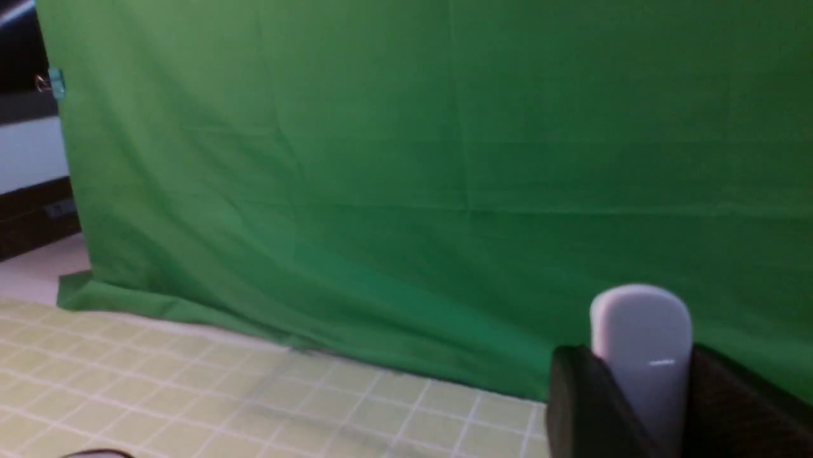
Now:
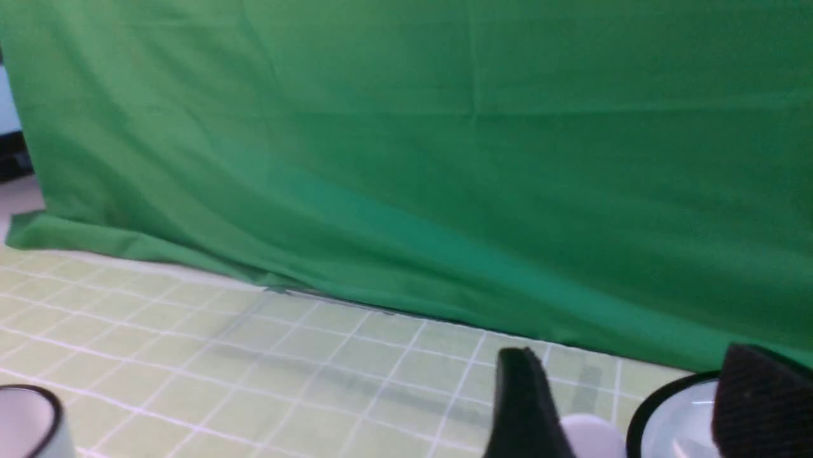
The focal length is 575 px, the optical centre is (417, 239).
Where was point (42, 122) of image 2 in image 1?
[94, 202]
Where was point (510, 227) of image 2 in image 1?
[501, 303]
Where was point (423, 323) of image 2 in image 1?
[427, 383]
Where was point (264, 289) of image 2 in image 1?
[288, 349]
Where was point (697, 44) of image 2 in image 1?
[646, 166]
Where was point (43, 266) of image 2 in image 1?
[93, 328]
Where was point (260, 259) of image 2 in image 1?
[285, 324]
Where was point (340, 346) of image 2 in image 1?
[356, 406]
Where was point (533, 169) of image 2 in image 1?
[518, 257]
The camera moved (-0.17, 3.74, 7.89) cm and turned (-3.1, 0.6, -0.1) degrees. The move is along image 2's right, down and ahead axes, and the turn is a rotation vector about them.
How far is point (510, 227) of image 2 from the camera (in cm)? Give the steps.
Match in image 1: (501, 303)
Lens distortion: small
With the camera's turn undone = (501, 303) rotated by (3.1, -0.6, 0.1) degrees = (494, 272)
Disparity in y = 272 - 227 = 45 px
Pixels from centre = 272 - 239 = 33 px
Depth = (focal length · move down - pixels from centre · move ahead) / disparity = (575 · 3.74 - 33 · 7.89) / 45 = (2150.5 - 260.37) / 45 = 1890.13 / 45 = 42.0 cm
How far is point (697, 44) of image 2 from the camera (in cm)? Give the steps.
Match in image 1: (646, 166)
Lens distortion: small
With the camera's turn undone = (646, 166) rotated by (3.1, -0.6, 0.1) degrees = (641, 135)
Disparity in y = 135 - 44 = 91 px
Pixels from centre = 135 - 239 = -104 px
Depth = (focal length · move down - pixels from centre · move ahead) / disparity = (575 · 3.74 - (-104) · 7.89) / 91 = (2150.5 - (-820.56)) / 91 = 2971.06 / 91 = 32.6 cm
